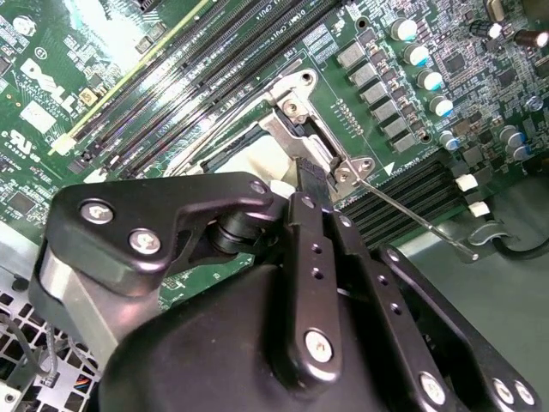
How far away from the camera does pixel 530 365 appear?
136mm

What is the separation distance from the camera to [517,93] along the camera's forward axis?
0.16m

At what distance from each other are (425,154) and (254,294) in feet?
0.46

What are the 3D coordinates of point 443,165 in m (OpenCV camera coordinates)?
(0.085, -0.019, 0.169)

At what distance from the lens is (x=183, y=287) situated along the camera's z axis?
0.23 meters

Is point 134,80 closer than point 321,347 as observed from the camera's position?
No

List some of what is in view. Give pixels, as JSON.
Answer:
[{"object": "thin locking lever", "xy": [412, 214]}]

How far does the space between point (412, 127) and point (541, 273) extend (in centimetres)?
9.1

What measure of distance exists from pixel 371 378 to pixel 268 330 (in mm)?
24

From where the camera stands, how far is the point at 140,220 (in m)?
0.08

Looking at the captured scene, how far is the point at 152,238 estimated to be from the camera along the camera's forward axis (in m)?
0.07

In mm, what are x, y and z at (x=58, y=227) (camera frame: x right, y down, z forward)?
(-43, 5, 68)

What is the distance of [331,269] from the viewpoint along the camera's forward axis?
0.09 metres

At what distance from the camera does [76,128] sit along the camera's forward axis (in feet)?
0.51

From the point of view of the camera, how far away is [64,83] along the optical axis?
0.16 m

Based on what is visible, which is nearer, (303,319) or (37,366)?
(303,319)

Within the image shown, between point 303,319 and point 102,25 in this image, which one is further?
point 102,25

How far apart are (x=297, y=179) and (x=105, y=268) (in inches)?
3.57
